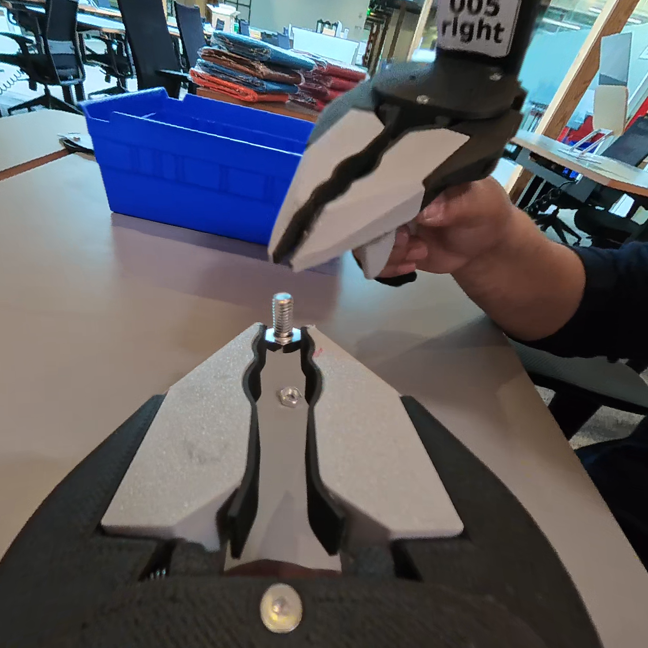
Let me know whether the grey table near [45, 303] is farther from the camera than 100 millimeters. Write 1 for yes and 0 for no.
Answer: 1
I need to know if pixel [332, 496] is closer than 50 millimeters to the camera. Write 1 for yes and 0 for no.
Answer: 0
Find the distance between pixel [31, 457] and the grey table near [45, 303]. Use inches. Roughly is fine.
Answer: ~5 inches
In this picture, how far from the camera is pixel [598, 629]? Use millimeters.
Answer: Approximately 171 millimeters.
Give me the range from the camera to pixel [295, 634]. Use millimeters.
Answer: 43 millimeters from the camera.
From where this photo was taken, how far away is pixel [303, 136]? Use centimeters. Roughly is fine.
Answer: Close to 54 centimeters.
